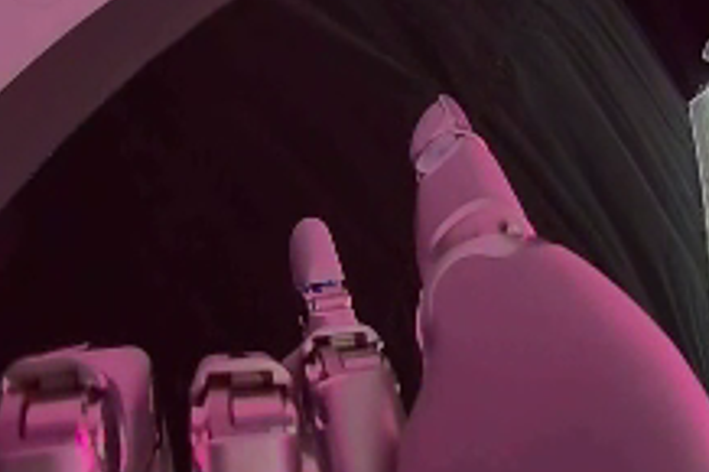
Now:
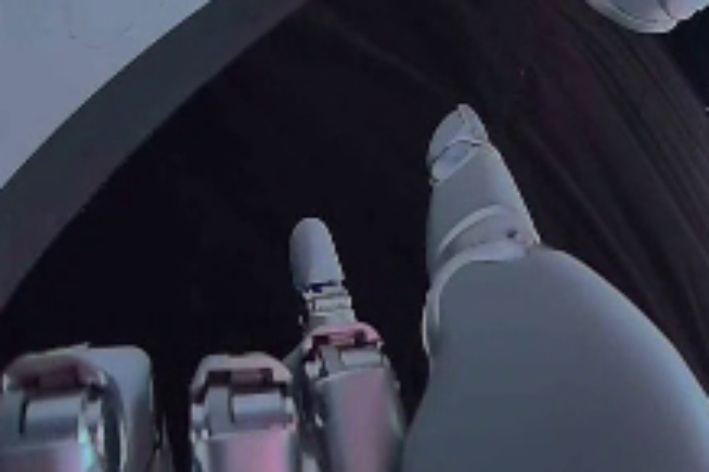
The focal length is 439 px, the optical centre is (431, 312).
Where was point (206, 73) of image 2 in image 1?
[163, 44]
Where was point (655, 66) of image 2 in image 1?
[636, 60]
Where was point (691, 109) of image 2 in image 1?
[672, 104]
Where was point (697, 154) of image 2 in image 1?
[677, 150]
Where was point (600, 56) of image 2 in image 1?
[580, 49]
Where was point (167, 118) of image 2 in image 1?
[121, 90]
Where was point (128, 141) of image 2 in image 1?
[80, 111]
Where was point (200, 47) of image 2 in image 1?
[155, 16]
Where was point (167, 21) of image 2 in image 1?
out of view
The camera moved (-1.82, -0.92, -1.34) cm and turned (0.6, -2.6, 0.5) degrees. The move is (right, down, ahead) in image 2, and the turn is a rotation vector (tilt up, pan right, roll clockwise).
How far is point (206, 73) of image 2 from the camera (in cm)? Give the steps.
Same point in image 1: (163, 44)
Lens distortion: too large to triangulate
Depth ≈ 31.1 cm
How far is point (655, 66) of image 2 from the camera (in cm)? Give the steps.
Same point in image 1: (636, 60)
Lens distortion: too large to triangulate
Depth ≈ 186.0 cm
